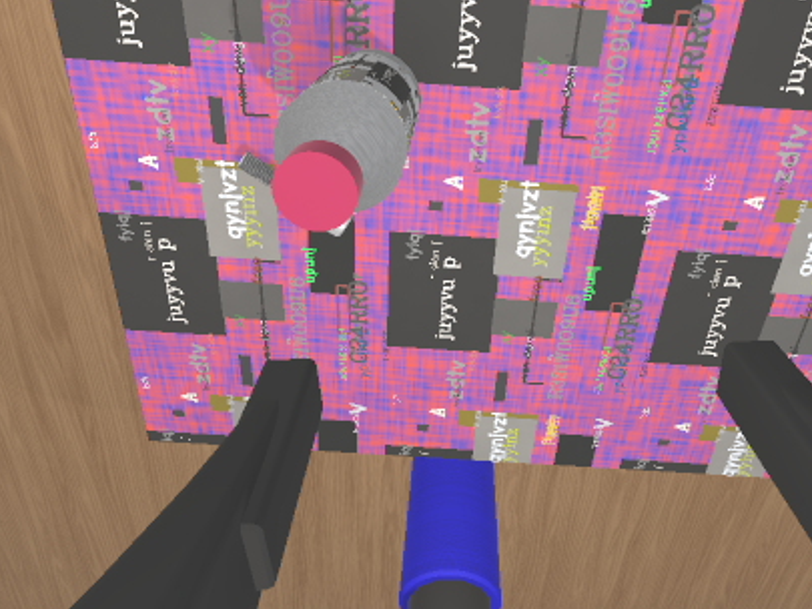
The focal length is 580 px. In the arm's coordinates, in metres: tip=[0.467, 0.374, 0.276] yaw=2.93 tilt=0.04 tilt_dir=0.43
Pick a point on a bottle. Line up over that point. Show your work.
Bottle: at (345, 139)
Where the gripper would land: (480, 74)
Offset right in the picture: about -0.053 m
Offset up in the picture: about 0.002 m
Picture right, in the arm's axes = (cos(yaw), sin(yaw)) = (cos(2.93), sin(2.93)) = (-0.978, 0.210)
Picture up, in the arm's axes = (-sin(yaw), cos(yaw)) = (-0.210, -0.978)
Move = offset right * picture right + offset up * picture up = -0.053 * (-0.978, 0.210) + 0.002 * (-0.210, -0.978) = (0.051, -0.013) m
Goal = tip + move = (0.467, 0.374) + (0.051, -0.013) = (0.518, 0.361) m
Length of the move = sqrt(0.051^2 + (-0.013)^2) = 0.053 m
Already lined up (within 0.02 m)? 0.053 >= 0.02, so no
